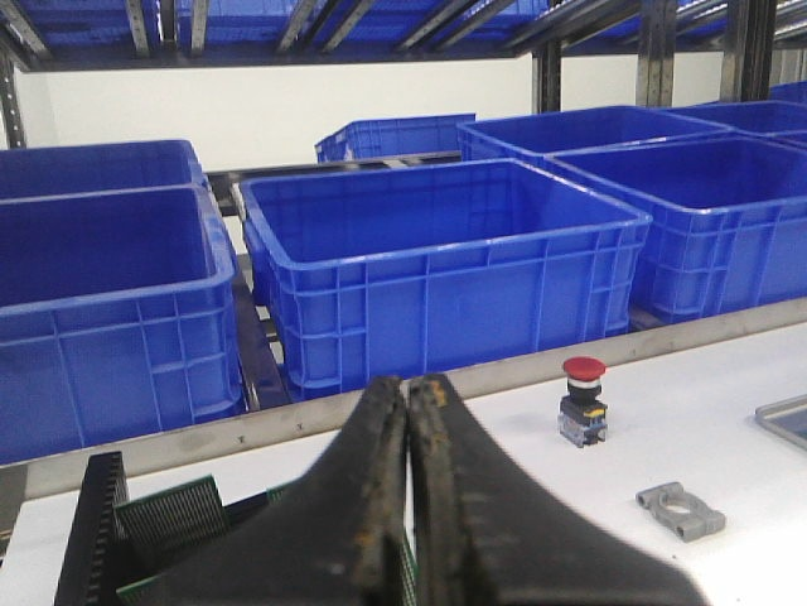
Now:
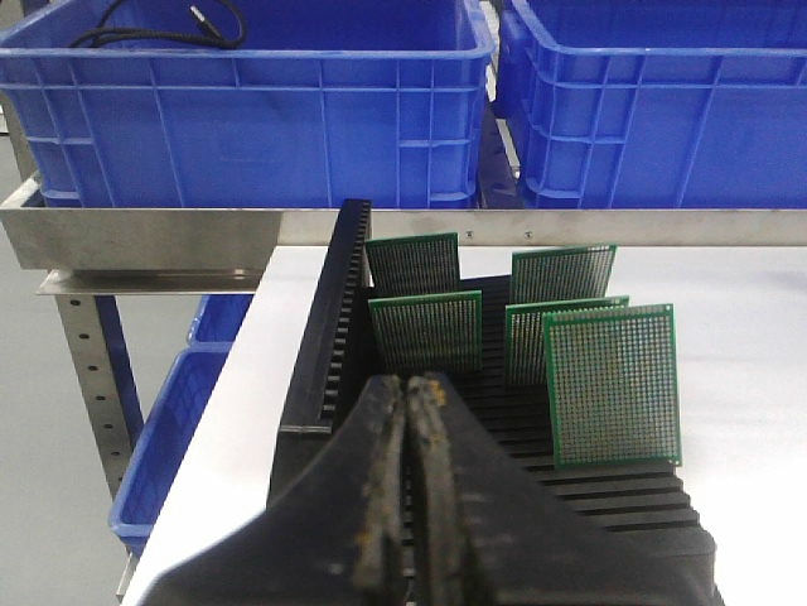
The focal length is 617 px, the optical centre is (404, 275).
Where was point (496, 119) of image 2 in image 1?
[256, 308]
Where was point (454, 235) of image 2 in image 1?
[211, 477]
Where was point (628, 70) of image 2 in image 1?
[356, 273]
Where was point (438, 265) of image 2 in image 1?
[199, 512]
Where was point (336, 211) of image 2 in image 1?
[88, 454]
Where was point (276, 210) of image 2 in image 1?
[19, 463]
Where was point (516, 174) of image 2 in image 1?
[281, 365]
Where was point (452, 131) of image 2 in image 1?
[206, 349]
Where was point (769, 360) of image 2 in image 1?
hidden
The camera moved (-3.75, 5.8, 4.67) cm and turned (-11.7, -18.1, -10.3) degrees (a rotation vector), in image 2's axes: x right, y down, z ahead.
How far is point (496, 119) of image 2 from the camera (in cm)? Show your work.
In image 1: (256, 308)
Lens distortion: small
Corrected for the turn = (256, 308) rotated by (11.7, 18.1, 10.3) degrees = (461, 172)
Parallax in y = 172 - 119 = 53 px
Pixels from centre = 172 - 275 = -103 px
Depth = (focal length * move down - pixels from centre * move ahead) / parallax = (617 * 5.8 - (-103) * 4.67) / 53 = (3578.6 - (-481.01)) / 53 = 4059.61 / 53 = 76.6 cm
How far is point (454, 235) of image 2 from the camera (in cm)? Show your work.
In image 1: (211, 477)
Lens distortion: small
Corrected for the turn = (211, 477) rotated by (11.7, 18.1, 10.3) degrees = (396, 320)
Parallax in y = 320 - 235 = 85 px
Pixels from centre = 320 - 275 = 45 px
Depth = (focal length * move down - pixels from centre * move ahead) / parallax = (617 * 5.8 - 45 * 4.67) / 85 = (3578.6 - 210.15) / 85 = 3368.45 / 85 = 39.6 cm
